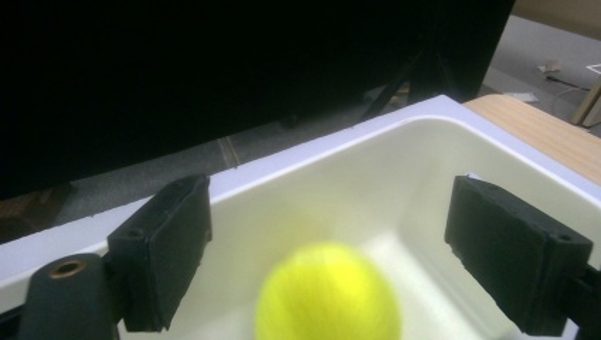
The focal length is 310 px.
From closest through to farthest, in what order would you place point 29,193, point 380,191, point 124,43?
point 380,191
point 124,43
point 29,193

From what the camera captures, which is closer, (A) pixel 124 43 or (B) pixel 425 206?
(B) pixel 425 206

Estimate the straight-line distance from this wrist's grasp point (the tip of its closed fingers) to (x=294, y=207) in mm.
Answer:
47

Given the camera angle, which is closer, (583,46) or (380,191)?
(380,191)

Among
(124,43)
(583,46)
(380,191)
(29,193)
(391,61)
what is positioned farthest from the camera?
(583,46)

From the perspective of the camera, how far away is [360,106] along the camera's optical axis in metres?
1.519

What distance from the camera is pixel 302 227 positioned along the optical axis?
0.551 ft

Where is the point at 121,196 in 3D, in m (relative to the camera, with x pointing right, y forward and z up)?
(-0.720, 1.235, -0.107)

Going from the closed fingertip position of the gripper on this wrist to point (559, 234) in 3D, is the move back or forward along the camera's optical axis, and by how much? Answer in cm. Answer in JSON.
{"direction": "back", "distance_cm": 5.6}

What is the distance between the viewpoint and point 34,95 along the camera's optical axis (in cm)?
83.0

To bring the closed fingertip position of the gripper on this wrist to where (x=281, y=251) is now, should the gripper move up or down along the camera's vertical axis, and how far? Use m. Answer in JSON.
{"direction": "down", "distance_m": 0.039}

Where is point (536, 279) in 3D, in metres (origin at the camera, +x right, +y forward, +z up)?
(0.047, 0.061, -0.022)

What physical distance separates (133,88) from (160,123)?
143 millimetres

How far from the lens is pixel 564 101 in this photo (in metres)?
1.482

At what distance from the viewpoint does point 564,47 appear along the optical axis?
189.4 centimetres

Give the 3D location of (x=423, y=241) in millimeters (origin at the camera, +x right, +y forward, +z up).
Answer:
(82, 205, -48)

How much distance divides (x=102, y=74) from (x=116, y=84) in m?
0.043

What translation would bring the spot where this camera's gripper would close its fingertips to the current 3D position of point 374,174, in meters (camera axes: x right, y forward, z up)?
(0.033, 0.060, 0.004)

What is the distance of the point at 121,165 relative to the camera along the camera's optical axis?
1063 mm

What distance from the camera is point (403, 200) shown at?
0.654 feet

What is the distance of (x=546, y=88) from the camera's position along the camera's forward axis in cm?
157.8

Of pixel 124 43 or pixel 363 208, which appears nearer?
pixel 363 208

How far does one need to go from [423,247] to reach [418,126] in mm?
86

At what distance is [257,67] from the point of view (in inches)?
40.15

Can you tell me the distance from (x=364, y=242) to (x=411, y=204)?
0.040 meters

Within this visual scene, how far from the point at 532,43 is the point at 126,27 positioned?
2.321m

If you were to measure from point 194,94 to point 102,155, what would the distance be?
0.369m
